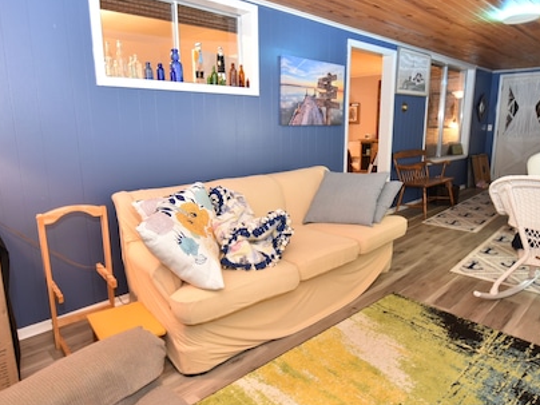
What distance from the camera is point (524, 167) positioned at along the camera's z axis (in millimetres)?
6625

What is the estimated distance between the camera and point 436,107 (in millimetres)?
5902

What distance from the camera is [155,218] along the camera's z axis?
68.8 inches

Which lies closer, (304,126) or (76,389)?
(76,389)

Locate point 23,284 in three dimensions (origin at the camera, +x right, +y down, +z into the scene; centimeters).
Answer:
(-147, 48, 218)

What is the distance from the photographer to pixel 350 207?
2.83 meters

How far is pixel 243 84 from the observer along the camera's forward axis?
9.78 feet

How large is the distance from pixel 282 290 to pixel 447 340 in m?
1.04

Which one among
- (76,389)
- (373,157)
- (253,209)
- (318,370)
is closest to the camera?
(76,389)

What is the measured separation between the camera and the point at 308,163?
3.70 m

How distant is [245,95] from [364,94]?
18.5 ft

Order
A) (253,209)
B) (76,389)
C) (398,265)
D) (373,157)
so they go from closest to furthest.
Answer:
1. (76,389)
2. (253,209)
3. (398,265)
4. (373,157)

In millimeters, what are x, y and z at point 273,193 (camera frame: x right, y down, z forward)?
(30, -84, 2830)

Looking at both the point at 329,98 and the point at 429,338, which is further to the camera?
the point at 329,98

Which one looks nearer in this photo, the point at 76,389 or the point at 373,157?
the point at 76,389

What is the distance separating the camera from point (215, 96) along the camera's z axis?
280 centimetres

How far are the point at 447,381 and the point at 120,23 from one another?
9.66ft

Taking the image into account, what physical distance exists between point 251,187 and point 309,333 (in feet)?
3.65

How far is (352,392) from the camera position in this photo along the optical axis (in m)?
1.76

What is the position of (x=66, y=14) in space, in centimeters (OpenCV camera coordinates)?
(-120, -111, 205)

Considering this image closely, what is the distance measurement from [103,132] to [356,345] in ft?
6.70

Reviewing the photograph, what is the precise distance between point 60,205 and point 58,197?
0.17 ft

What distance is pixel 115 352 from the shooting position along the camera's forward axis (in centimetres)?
111
